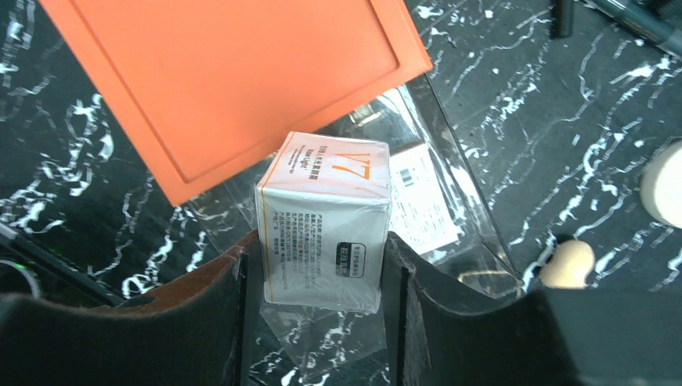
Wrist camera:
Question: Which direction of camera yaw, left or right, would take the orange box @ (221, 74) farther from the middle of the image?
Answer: Right.

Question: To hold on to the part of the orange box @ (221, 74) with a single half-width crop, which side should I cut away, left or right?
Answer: Right.

